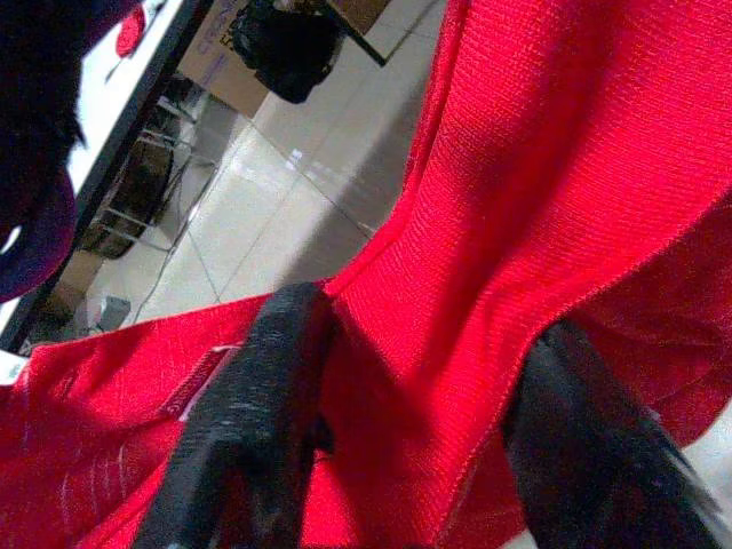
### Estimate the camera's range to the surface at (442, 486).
Its depth is about 82 millimeters.

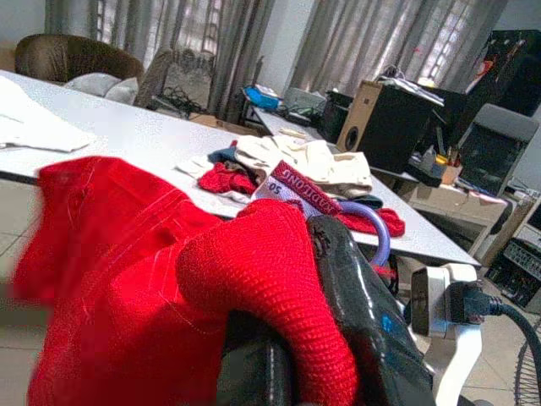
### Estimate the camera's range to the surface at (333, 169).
Its depth is about 909 millimeters.

